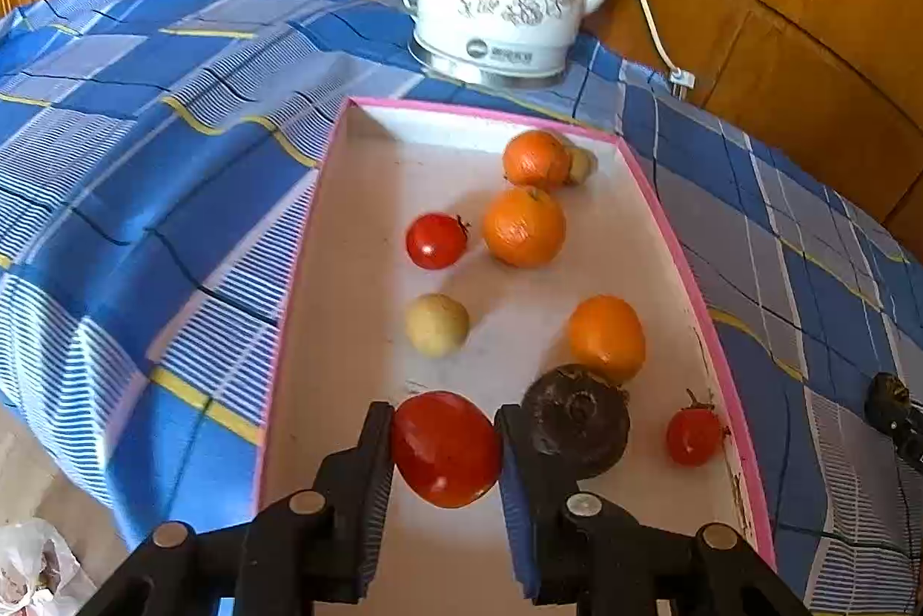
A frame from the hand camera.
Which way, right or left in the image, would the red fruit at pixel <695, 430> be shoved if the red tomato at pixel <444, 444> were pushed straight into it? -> right
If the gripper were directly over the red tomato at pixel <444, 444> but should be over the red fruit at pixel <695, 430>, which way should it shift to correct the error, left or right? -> right
